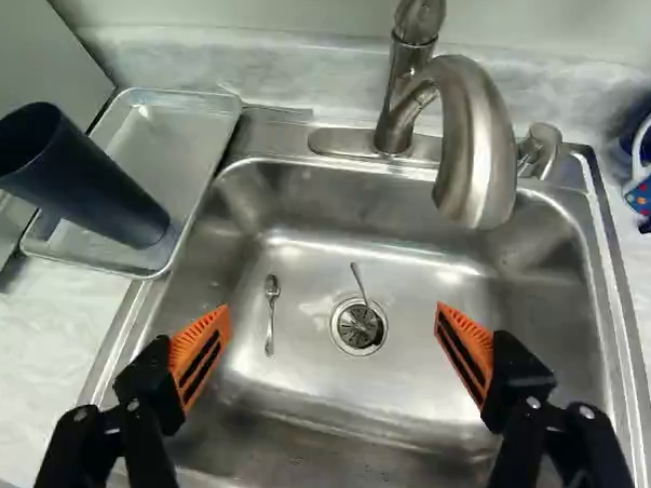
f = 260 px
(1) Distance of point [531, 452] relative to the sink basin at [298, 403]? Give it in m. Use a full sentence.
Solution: The distance separating the sink basin at [298, 403] and point [531, 452] is roughly 0.454 m.
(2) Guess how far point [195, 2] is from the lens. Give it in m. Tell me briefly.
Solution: The distance from the camera to point [195, 2] is 0.371 m.
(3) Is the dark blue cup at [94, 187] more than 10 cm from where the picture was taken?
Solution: yes
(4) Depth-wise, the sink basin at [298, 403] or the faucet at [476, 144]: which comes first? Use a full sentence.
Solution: Depth-wise, of the sink basin at [298, 403] and the faucet at [476, 144], the nearer is the faucet.
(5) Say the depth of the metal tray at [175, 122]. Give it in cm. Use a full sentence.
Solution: The distance from the camera to the metal tray at [175, 122] is 46.4 cm.
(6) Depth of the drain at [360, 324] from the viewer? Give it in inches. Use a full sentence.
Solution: Relative to the camera, the drain at [360, 324] sits at a depth of 20.3 in.
